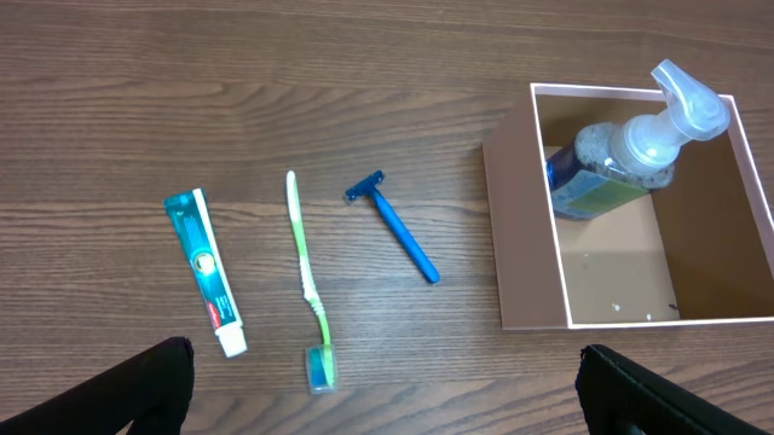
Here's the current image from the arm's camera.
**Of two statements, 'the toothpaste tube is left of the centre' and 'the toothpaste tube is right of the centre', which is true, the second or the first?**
the first

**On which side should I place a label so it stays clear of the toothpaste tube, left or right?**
right

